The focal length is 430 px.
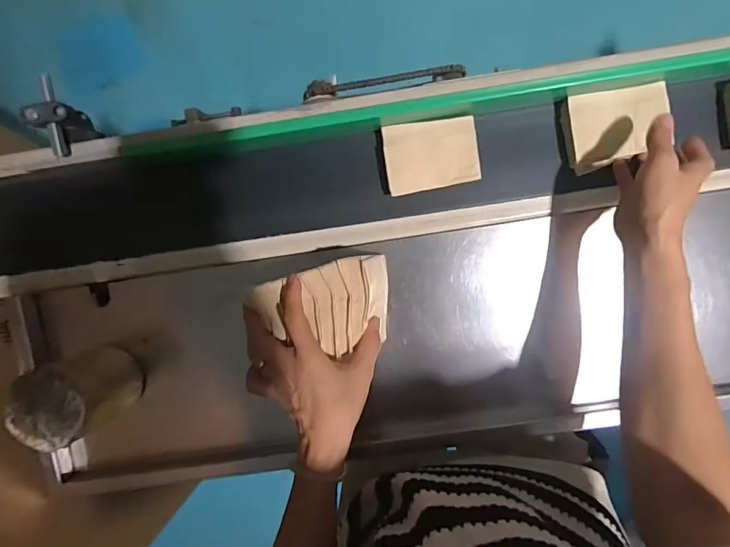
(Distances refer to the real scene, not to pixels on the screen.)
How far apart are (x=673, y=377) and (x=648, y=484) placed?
0.088 metres

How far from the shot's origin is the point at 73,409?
17.44 inches

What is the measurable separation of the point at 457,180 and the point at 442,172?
18mm

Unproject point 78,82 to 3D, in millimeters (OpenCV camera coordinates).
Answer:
(-855, -575, 1370)

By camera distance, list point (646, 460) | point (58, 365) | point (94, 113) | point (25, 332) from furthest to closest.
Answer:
point (94, 113) → point (25, 332) → point (58, 365) → point (646, 460)

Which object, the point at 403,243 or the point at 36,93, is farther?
the point at 36,93

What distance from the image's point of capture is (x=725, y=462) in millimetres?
308

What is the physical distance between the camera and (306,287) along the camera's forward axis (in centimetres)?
43.7

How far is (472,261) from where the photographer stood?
1.606 ft

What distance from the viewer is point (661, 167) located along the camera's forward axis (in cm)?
35.9

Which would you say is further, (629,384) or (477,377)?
(477,377)

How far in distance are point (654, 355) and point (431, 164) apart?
0.281 m

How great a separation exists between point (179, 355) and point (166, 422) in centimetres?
9.3

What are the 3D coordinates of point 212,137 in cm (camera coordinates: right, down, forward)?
(-17.9, -16.2, 52.7)

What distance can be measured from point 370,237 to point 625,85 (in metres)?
0.324

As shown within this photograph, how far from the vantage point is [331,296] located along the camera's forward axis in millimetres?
440

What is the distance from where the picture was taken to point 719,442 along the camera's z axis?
313mm

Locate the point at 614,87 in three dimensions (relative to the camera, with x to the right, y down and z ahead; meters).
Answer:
(0.273, -0.203, 0.444)

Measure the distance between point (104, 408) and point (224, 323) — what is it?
185mm

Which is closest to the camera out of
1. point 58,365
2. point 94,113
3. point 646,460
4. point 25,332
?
point 646,460

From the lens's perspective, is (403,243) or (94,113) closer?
(403,243)

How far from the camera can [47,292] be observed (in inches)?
21.03

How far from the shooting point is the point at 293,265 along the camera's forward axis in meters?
0.519
